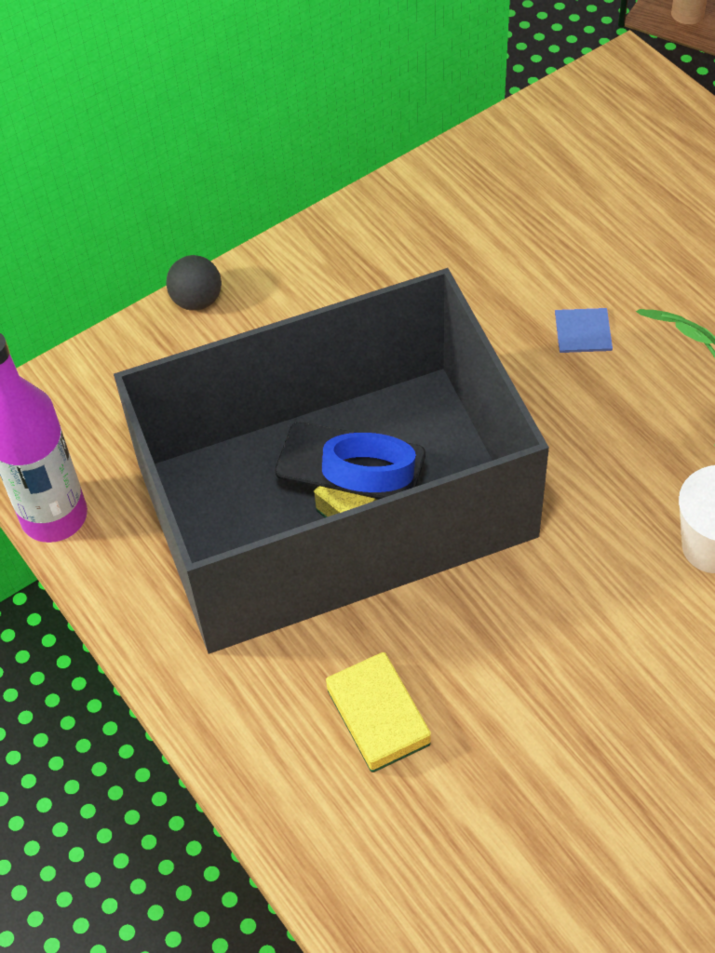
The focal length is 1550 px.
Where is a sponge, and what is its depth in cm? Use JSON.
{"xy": [378, 712], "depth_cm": 154.4}
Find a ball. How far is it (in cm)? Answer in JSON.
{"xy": [194, 282], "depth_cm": 183.4}
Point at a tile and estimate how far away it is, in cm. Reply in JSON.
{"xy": [583, 330], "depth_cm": 183.9}
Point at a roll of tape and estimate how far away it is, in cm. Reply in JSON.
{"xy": [368, 475], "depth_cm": 159.7}
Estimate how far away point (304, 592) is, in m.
1.593
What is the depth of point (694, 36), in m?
3.366
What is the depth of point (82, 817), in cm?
241.4
